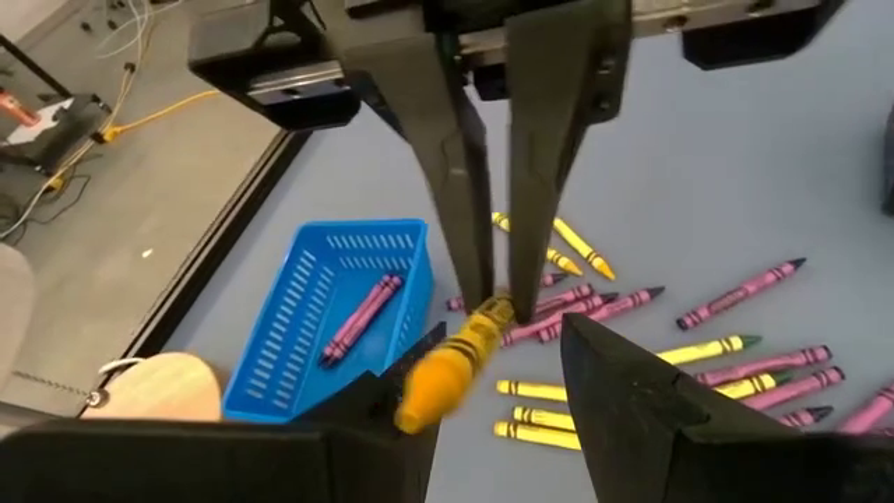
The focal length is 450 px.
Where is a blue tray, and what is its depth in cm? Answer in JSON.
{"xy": [345, 252], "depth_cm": 37.2}
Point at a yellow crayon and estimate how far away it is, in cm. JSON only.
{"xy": [563, 263], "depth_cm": 33.5}
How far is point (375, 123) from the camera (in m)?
0.500
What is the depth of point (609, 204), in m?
0.357
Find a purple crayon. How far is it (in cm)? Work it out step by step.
Location: (761, 281)
Edges: (678, 326), (805, 258)
Apparent size = √((805 - 678)² + (326 - 258)²) = 144 px
Real size ≈ 9.2 cm
Distance = focal length · real size / apparent size = 450 · 9.2 / 144 = 28.8 cm
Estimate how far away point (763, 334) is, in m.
0.274
